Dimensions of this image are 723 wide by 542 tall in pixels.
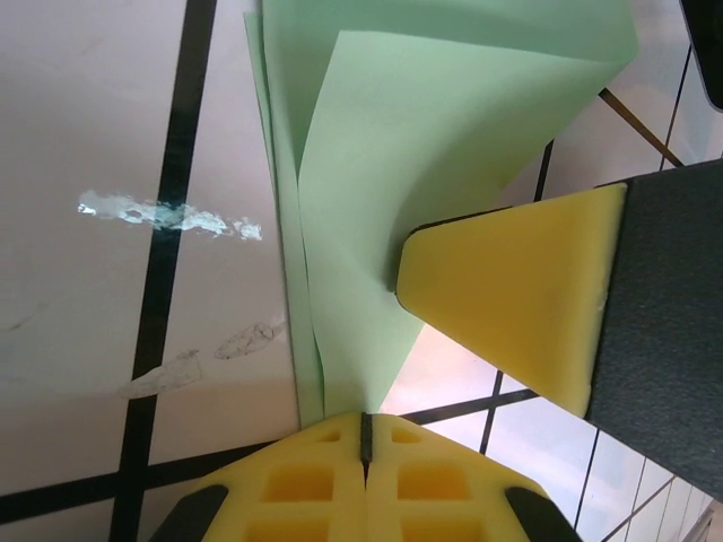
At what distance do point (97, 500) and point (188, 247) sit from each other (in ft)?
0.125

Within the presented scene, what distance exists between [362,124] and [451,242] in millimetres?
27

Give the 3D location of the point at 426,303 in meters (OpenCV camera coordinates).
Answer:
(0.013, 0.006, 0.085)

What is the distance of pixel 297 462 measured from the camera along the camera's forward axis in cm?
7.1

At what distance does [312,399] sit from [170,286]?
0.036m

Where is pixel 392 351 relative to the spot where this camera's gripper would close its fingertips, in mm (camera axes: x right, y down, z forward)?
(6, -17, 5)

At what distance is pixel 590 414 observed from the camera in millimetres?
64

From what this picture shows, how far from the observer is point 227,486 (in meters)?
0.064

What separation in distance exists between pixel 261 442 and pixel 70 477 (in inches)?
1.16

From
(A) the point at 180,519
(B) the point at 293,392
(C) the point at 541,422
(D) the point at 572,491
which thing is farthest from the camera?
(D) the point at 572,491

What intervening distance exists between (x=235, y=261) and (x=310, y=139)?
24 millimetres

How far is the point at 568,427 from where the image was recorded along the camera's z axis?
176 millimetres

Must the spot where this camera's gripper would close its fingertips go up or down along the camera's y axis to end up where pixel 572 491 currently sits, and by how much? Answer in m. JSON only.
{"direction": "down", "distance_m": 0.061}

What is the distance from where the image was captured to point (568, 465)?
185mm

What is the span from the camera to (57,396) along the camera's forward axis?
0.057 m

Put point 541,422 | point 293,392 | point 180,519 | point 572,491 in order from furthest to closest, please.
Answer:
point 572,491, point 541,422, point 293,392, point 180,519

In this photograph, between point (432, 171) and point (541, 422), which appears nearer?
point (432, 171)

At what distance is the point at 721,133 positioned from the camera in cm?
24.4

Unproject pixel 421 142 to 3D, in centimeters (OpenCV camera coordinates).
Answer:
(1.2, -2.6, 8.8)

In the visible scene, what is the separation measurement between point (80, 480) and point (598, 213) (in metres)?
0.081

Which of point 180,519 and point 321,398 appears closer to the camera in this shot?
point 180,519

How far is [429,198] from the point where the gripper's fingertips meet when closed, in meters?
0.052

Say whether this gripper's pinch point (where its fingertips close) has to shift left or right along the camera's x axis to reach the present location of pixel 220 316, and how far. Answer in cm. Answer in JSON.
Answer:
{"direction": "left", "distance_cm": 2.3}

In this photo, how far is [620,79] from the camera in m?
0.149

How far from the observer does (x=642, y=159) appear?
17.5cm

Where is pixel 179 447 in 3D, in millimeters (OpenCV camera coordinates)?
(-28, 27, 70)
